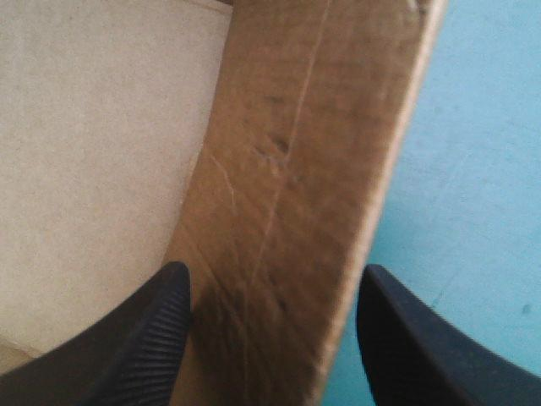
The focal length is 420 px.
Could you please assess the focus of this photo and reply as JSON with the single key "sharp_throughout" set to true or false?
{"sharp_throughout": false}
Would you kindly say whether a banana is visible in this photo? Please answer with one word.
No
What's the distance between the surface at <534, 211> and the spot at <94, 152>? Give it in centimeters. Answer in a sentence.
The estimated distance from the spot at <94, 152> to the surface at <534, 211> is 18.7 cm.
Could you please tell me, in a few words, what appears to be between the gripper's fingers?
A brown, cardboard-like edge
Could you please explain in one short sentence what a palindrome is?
A palindrome is a word or phrase that reads the same forwards and backwards.
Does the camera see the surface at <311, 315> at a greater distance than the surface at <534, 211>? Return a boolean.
false
